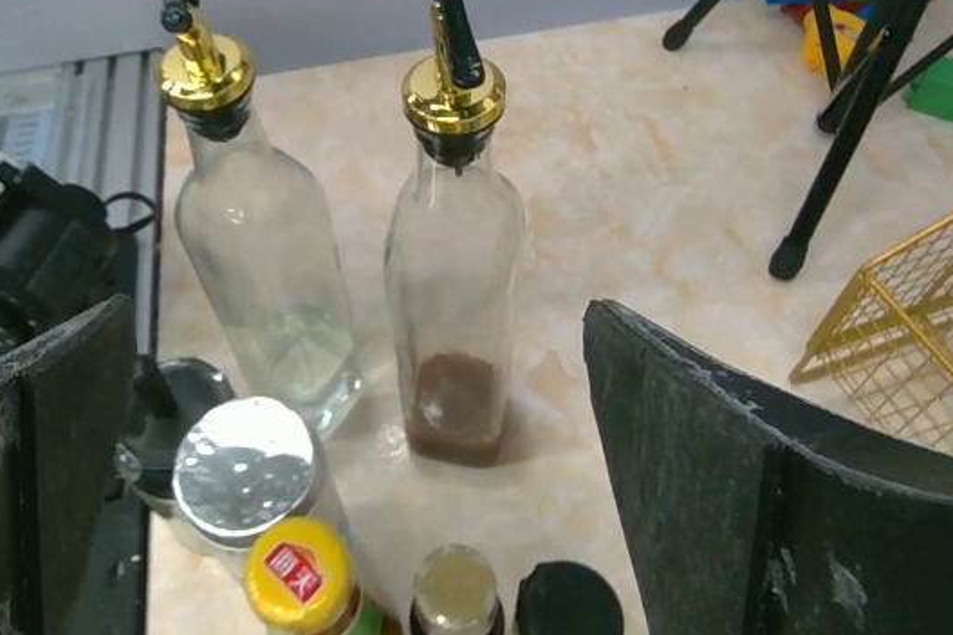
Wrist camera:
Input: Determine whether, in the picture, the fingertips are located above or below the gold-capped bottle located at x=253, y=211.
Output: The fingertips appear below the gold-capped bottle located at x=253, y=211 in the picture.
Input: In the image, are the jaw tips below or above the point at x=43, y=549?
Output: In the image, the jaw tips are above the point at x=43, y=549.
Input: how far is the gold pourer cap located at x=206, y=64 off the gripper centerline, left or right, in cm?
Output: The arm's lateral step to align the jaws with the gold pourer cap located at x=206, y=64 is 6 cm left.
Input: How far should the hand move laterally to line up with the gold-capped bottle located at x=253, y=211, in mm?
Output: Measured sideways from the fingers, the position of the gold-capped bottle located at x=253, y=211 is 47 mm left.
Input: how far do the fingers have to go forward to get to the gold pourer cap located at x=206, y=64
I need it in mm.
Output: For the fingertips to be even with the gold pourer cap located at x=206, y=64, the arm must advance 136 mm.
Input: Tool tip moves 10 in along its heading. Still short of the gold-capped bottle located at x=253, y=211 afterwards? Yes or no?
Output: No.
